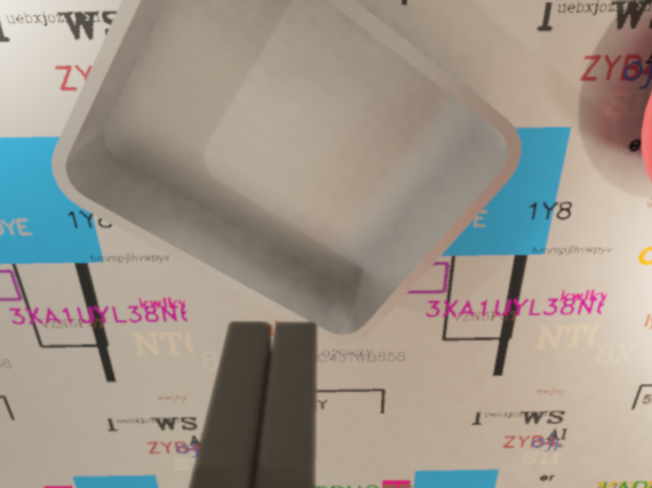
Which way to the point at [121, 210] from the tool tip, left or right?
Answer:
The point at [121, 210]? left.
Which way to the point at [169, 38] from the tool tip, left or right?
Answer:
The point at [169, 38]? left.
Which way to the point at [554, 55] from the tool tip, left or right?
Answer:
The point at [554, 55]? right.
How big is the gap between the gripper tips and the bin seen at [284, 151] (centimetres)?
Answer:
28.3 centimetres, roughly.
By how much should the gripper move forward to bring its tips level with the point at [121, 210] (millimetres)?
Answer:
That'd be 217 millimetres.
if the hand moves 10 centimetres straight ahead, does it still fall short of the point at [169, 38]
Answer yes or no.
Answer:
Yes
